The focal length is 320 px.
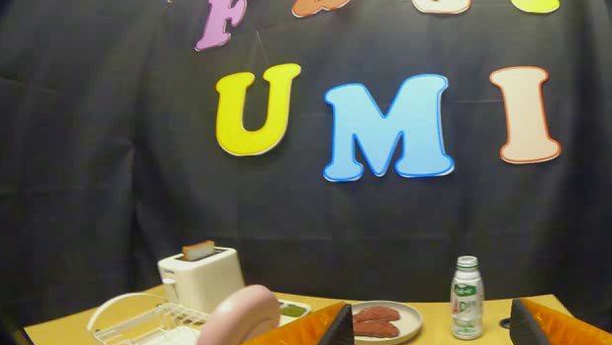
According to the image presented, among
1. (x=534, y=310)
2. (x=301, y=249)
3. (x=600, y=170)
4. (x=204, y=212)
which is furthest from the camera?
(x=204, y=212)

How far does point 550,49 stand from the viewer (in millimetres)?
646

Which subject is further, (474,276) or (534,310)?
(474,276)

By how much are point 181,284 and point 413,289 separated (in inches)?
23.24

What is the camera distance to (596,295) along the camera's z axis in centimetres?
53.6

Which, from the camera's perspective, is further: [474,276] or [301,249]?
[301,249]

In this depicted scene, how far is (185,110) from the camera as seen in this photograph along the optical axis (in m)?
1.142

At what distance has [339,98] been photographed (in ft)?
2.925

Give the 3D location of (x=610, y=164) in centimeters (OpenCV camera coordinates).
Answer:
(73.6, -2.9, 53.2)

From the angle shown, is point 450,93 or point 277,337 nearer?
point 277,337

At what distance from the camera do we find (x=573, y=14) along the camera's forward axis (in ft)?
1.971

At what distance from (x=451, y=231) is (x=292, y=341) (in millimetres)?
736

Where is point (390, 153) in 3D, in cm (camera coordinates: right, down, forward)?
(21.9, -5.6, 82.0)

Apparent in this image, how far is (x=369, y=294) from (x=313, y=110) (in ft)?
1.995

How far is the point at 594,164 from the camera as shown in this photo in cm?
56.7

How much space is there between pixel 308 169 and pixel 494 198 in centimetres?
51.1

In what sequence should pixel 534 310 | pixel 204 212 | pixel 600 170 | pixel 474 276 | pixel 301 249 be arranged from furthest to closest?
1. pixel 204 212
2. pixel 301 249
3. pixel 600 170
4. pixel 474 276
5. pixel 534 310

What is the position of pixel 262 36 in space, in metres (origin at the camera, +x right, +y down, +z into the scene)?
(-0.191, -0.522, 1.036)

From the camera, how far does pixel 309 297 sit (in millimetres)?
869

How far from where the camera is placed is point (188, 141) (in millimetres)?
1117

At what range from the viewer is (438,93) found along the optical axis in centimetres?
77.7

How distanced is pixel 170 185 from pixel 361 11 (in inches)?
36.91

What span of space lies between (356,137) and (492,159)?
0.370 m
